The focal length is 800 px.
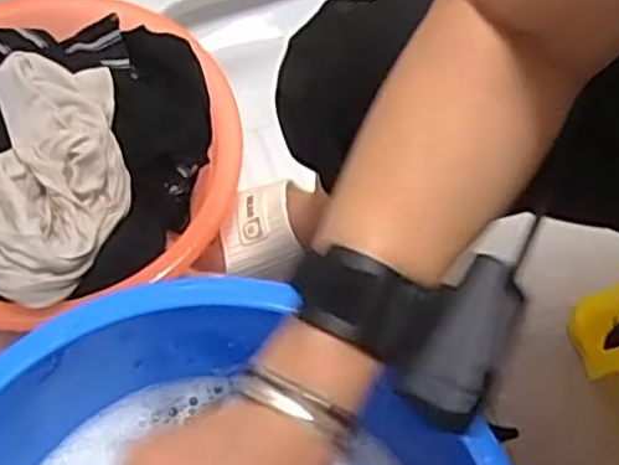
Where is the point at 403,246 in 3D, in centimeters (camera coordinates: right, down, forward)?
(3.9, 0.6, 33.2)

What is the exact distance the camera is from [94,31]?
79.4 centimetres

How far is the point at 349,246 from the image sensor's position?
33.5 centimetres

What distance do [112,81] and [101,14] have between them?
0.112 m

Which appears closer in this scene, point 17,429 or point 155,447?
point 155,447

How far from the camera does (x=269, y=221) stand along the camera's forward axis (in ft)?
2.509

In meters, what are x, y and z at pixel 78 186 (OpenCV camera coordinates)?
(-0.195, -0.039, 0.670)

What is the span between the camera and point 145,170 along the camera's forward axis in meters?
0.736

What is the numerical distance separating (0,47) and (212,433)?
59.9cm

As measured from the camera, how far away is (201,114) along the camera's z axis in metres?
0.759

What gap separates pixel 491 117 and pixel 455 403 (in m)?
0.118

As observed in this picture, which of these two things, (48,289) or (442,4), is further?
(48,289)

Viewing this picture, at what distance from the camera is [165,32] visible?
0.782 meters

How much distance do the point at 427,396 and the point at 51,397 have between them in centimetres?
34.7

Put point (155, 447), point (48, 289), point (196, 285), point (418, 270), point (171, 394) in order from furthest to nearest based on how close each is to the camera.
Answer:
point (48, 289) > point (171, 394) > point (196, 285) > point (418, 270) > point (155, 447)

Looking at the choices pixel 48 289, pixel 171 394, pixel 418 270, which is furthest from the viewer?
pixel 48 289

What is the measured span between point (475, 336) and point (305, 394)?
7.2 cm

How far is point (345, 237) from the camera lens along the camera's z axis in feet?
1.105

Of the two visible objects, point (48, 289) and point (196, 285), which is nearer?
point (196, 285)

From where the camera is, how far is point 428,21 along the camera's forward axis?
35.7 cm

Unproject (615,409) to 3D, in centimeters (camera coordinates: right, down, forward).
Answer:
(28.3, 16.4, 74.0)

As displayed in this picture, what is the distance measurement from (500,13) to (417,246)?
101 mm

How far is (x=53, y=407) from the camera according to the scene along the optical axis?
0.565 metres
